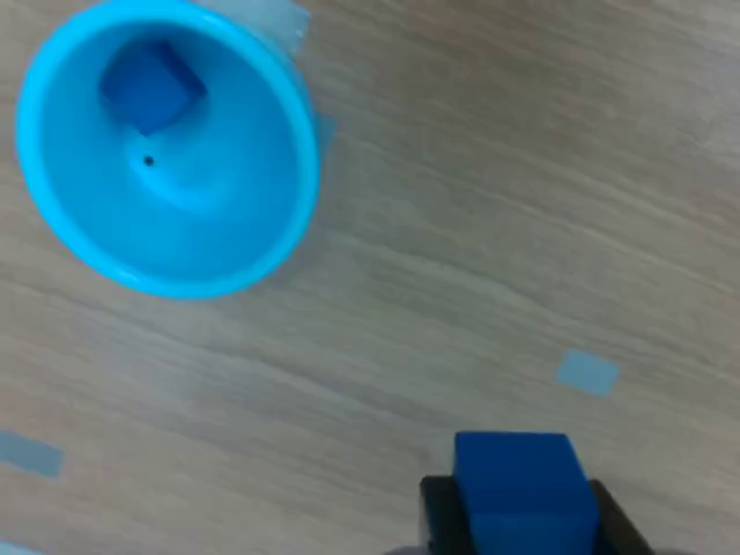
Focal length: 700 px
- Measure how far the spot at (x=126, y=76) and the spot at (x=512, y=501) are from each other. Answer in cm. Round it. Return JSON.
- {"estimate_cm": 21}
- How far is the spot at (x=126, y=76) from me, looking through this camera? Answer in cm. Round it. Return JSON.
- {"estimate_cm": 27}
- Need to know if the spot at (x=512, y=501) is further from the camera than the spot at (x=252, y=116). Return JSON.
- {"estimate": false}
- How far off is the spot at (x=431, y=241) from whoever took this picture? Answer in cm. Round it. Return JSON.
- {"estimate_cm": 32}
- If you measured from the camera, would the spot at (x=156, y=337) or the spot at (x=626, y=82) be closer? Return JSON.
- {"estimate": "spot at (x=626, y=82)"}
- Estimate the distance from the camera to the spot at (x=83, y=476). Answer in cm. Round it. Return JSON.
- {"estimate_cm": 38}
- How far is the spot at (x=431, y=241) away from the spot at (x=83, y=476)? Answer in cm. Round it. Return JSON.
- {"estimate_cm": 23}
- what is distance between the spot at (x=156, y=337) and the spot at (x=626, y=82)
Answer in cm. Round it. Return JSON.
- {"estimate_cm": 24}
